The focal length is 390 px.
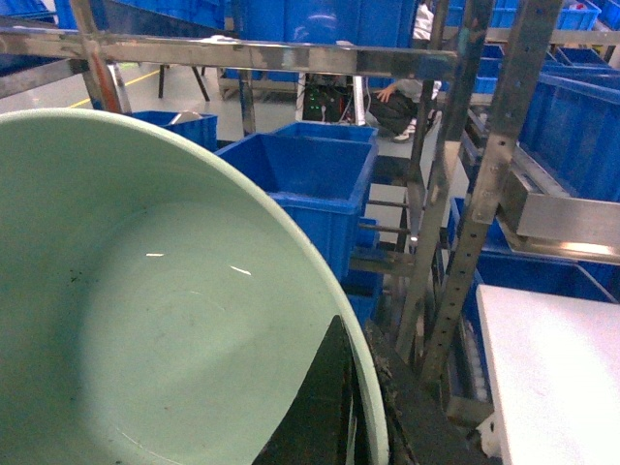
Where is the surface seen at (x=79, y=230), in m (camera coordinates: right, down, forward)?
(-0.068, -0.003, 0.110)

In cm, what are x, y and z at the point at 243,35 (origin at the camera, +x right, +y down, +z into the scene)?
(-18.9, -52.9, 98.7)

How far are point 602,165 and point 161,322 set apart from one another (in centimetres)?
69.9

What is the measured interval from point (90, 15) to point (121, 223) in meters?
0.842

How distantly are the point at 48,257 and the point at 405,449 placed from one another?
0.108 meters

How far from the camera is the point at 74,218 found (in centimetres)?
10.6

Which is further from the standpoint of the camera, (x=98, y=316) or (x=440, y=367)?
(x=440, y=367)

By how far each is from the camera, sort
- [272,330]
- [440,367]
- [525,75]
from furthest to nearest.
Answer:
1. [440,367]
2. [525,75]
3. [272,330]

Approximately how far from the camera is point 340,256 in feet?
2.457

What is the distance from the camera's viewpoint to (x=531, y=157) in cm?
83.1

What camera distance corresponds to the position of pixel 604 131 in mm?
596

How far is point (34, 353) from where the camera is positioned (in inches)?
4.54

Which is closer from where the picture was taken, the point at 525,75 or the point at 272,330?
the point at 272,330

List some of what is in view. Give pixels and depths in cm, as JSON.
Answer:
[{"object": "green bowl", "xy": [165, 310], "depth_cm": 11.7}, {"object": "white table", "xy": [552, 368], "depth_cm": 57.6}]

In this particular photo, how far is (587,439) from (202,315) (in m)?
0.575

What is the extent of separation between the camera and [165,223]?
0.110 m

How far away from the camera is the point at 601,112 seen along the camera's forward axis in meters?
0.619

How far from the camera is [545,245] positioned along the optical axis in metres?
0.675
